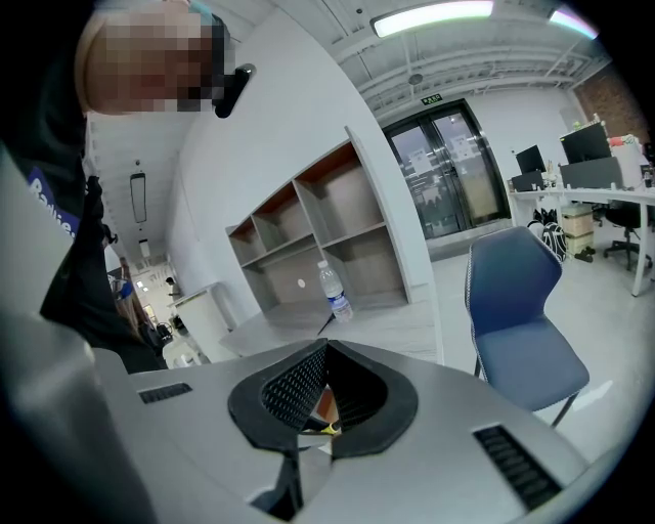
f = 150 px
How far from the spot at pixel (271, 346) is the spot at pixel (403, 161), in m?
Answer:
3.458 m
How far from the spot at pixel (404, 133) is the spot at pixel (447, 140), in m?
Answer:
0.822 m
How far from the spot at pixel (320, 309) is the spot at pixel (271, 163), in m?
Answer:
0.762 m
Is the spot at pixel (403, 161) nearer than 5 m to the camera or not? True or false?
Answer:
true
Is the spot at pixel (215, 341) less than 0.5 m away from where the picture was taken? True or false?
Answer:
false
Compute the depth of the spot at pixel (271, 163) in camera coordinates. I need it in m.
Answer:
0.680 m
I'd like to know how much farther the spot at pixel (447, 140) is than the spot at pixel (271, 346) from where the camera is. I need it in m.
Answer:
1.418 m
